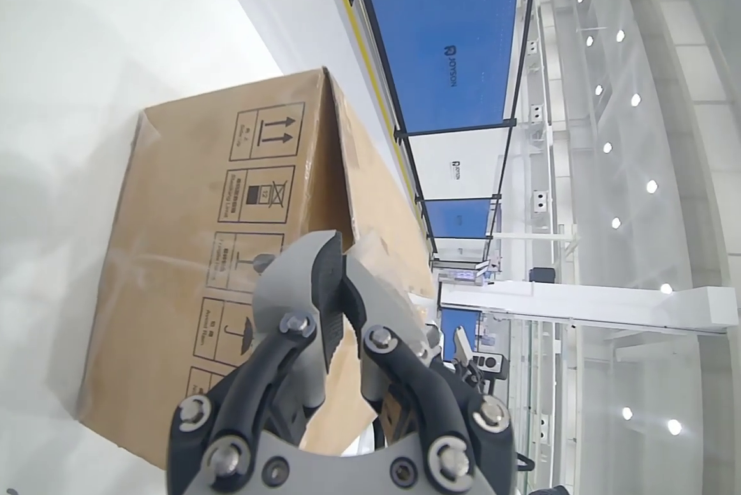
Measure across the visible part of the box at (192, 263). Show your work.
True size ≈ 23.4 cm
Edge pixels: (93, 327), (374, 149)
Size in the image = sqrt((374 - 93)^2 + (327 - 149)^2) = 333 px
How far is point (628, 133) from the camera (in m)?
4.67
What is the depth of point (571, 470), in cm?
472.1
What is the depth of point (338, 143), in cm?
18.5
